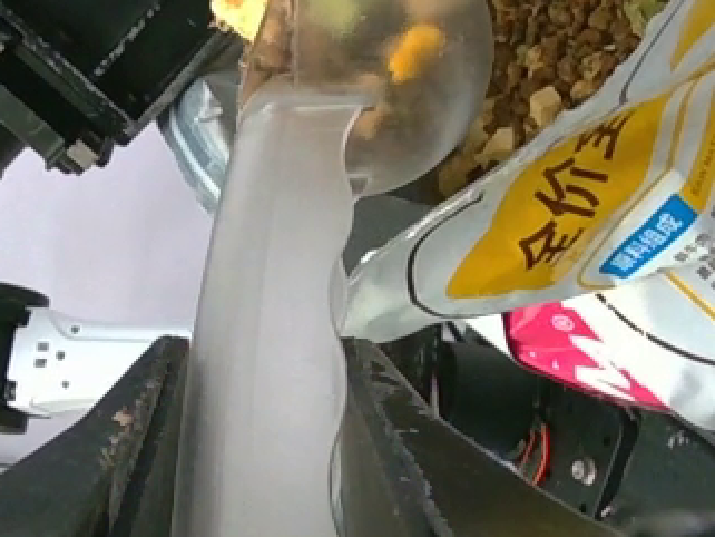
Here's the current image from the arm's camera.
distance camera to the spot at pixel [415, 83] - 0.184 meters
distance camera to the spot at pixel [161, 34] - 0.320 meters
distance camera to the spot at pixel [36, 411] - 0.586 meters
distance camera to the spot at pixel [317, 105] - 0.168 meters
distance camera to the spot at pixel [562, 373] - 0.346 meters
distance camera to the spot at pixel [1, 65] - 0.303 meters
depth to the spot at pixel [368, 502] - 0.100 meters
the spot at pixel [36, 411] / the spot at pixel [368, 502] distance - 0.530 meters
